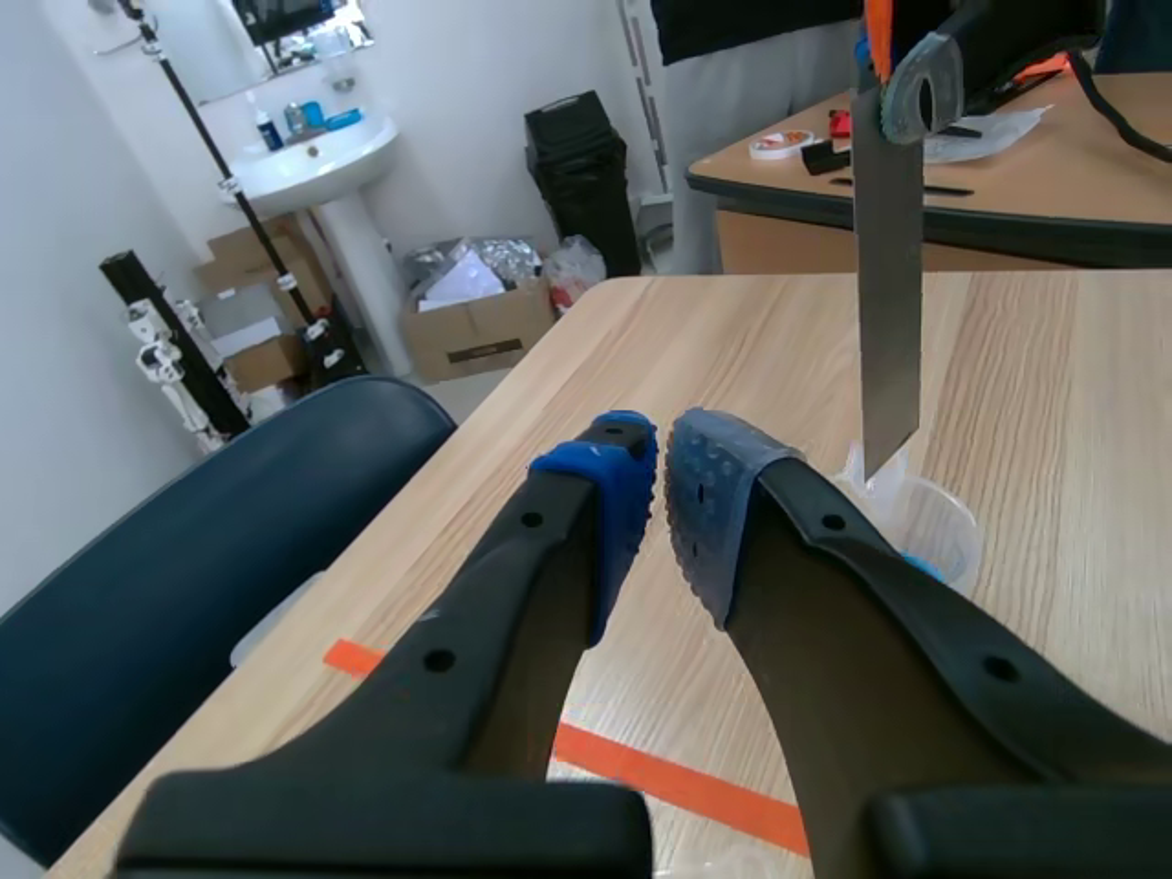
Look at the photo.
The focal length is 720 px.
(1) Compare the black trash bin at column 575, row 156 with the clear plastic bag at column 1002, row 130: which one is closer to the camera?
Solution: The clear plastic bag.
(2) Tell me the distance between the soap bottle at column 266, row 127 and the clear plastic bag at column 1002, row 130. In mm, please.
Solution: Around 2175 millimeters.
